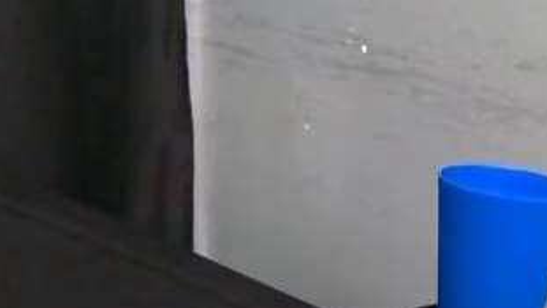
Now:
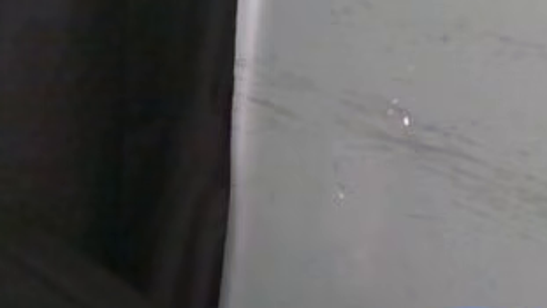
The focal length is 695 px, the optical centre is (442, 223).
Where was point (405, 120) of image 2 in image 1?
[363, 48]
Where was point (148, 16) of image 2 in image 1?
out of view
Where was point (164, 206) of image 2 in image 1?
[134, 153]
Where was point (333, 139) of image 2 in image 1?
[293, 74]
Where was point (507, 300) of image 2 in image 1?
hidden
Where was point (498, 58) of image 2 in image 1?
out of view
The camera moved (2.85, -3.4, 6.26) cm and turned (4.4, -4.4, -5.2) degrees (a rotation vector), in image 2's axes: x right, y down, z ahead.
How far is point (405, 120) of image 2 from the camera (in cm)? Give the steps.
Match in image 1: (363, 48)
Lens distortion: small
Without the rotation = (363, 48) rotated by (-4.4, 4.4, 5.2) degrees = (431, 101)
Disparity in x = 431 - 405 = 26 px
Pixels from centre = 431 - 442 = -11 px
Depth = (focal length × move right - pixels from centre × move ahead) / disparity = (695 × 2.85 - (-11) × 6.26) / 26 = (1980.75 - (-68.86)) / 26 = 2049.61 / 26 = 78.8 cm
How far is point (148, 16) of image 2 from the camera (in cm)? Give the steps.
Match in image 1: out of view, so can't triangulate
Depth by eye ≈ 84.1 cm
